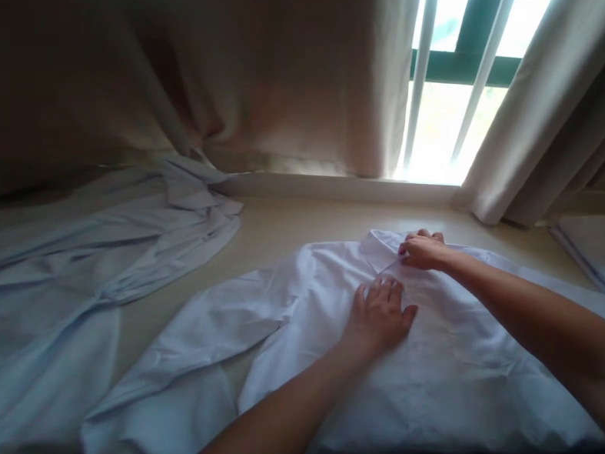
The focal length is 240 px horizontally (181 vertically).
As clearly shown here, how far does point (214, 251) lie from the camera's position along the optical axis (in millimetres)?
603

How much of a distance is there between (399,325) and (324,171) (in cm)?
54.5

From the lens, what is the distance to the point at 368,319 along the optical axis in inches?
14.15

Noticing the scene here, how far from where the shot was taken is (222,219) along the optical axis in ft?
2.228

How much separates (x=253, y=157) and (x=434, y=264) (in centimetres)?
57.8

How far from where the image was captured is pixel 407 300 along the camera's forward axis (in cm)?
40.8

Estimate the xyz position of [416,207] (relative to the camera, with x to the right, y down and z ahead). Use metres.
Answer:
(0.376, -0.091, 0.770)

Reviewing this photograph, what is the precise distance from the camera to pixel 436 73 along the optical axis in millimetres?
450

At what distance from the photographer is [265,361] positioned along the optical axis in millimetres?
380

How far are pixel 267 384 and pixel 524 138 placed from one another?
663 millimetres

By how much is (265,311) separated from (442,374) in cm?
30.4

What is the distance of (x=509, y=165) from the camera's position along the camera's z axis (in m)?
0.388

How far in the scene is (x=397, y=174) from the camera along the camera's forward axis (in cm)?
66.7

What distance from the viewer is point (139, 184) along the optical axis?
2.467 ft

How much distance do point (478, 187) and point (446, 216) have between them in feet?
0.648

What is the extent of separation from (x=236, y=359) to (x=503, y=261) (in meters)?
0.531

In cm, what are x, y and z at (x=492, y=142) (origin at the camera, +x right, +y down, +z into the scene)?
(38.2, -24.1, 41.1)

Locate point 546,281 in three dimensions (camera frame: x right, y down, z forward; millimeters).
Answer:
(483, 154, 365)
